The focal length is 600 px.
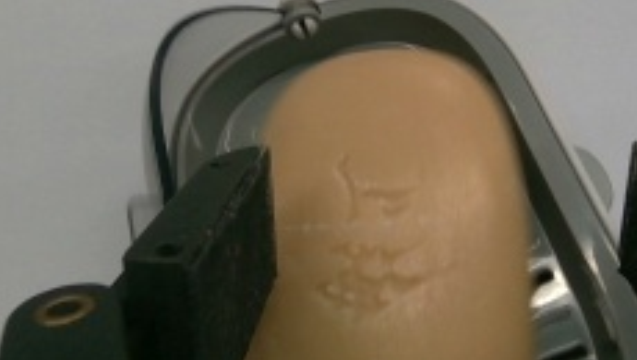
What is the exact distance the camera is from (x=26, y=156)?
18.5 cm

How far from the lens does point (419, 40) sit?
0.14 meters

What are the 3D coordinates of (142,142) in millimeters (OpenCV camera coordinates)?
(-51, -11, 185)

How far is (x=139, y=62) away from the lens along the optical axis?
7.80 inches

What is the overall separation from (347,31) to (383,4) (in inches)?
0.44

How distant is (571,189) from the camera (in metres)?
0.10

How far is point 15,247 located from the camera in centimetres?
17.3

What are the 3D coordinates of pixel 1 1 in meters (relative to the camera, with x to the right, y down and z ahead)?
(-0.105, -0.060, 0.212)

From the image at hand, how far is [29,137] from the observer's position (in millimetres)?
188

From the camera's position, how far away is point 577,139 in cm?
17.8

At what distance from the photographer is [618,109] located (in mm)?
182

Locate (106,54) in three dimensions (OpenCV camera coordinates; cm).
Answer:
(-6.7, -4.1, 20.0)

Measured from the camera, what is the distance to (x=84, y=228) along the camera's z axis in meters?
0.17
